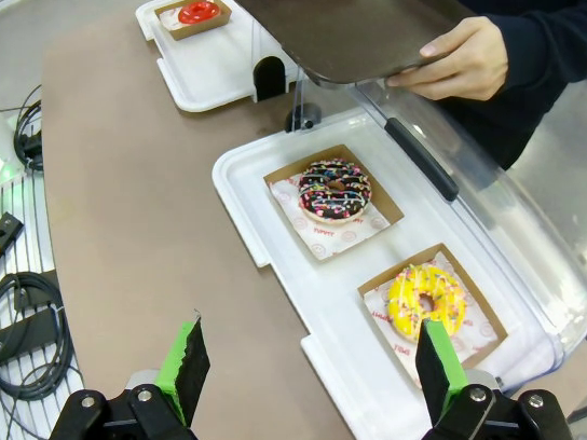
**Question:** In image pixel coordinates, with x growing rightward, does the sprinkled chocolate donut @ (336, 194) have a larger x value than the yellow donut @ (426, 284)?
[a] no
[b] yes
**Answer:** a

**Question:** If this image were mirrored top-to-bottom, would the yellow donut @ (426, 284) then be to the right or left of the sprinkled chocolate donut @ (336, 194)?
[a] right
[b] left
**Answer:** a

